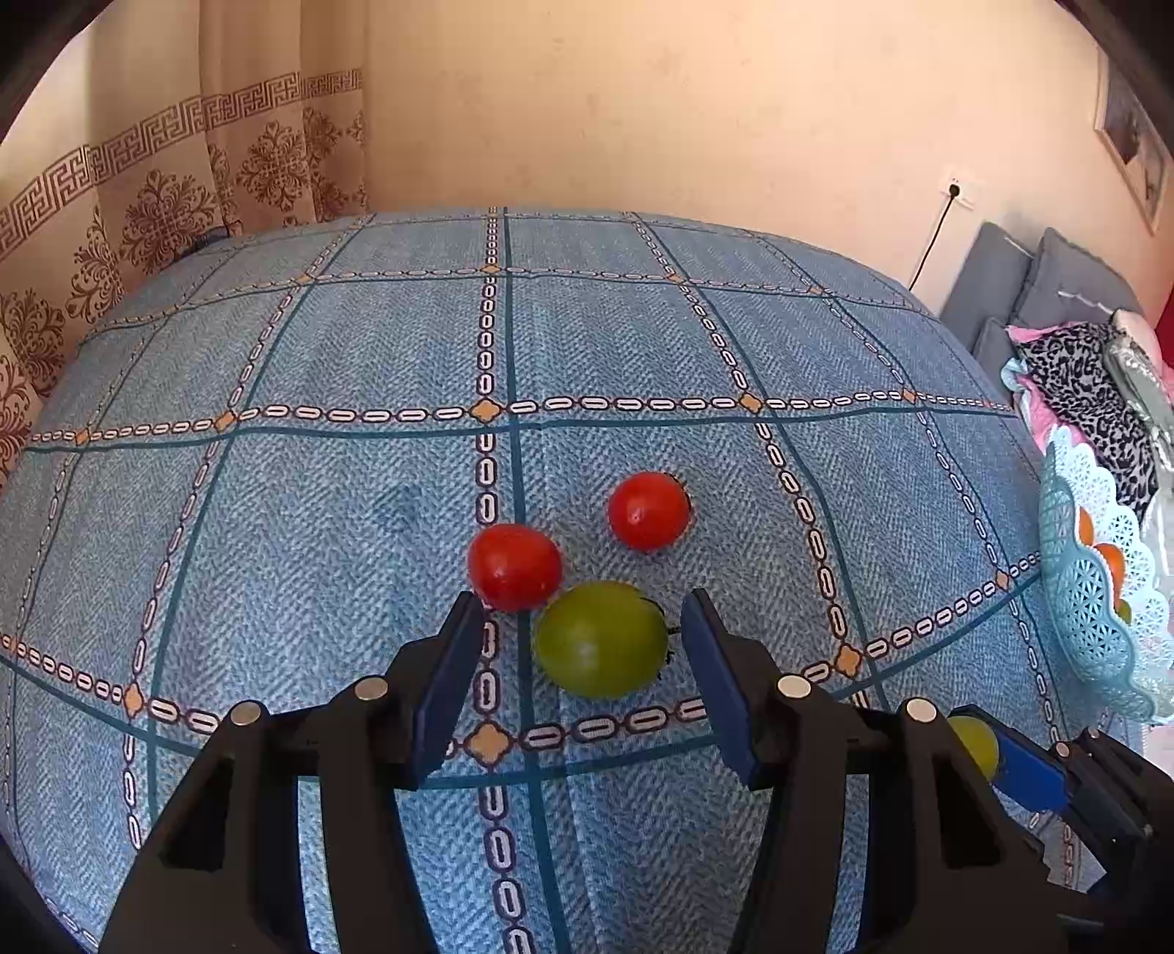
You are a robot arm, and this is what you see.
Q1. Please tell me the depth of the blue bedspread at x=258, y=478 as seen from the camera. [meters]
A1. About 0.144 meters.

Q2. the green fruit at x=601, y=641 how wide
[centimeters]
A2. About 3.3 centimeters.

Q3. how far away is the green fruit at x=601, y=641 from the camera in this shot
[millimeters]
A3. About 100 millimeters.

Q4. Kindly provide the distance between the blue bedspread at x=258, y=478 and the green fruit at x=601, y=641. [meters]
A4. About 0.144 meters.

